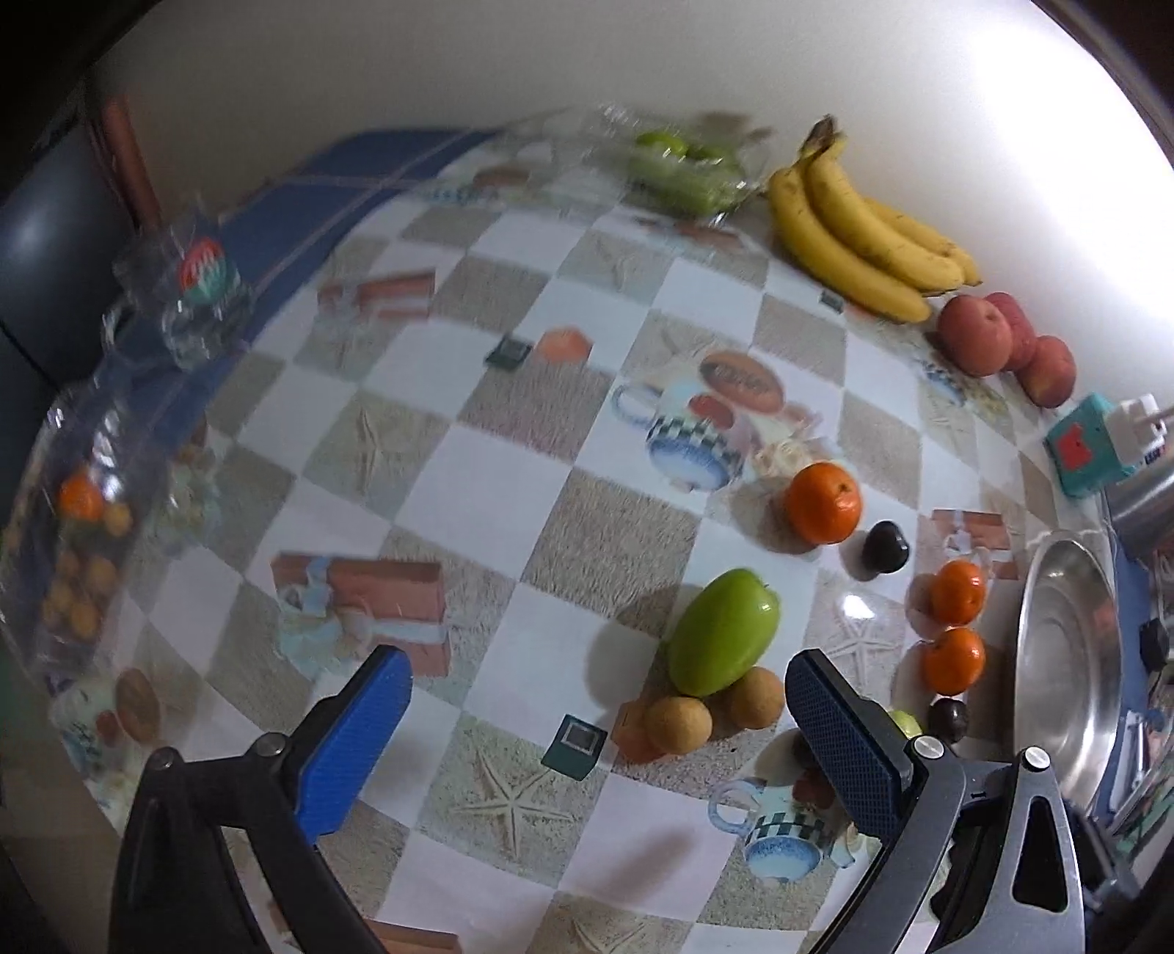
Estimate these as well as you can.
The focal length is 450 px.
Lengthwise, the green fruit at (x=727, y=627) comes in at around 2.0 inches.
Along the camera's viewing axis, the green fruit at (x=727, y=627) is 6.3 inches out.
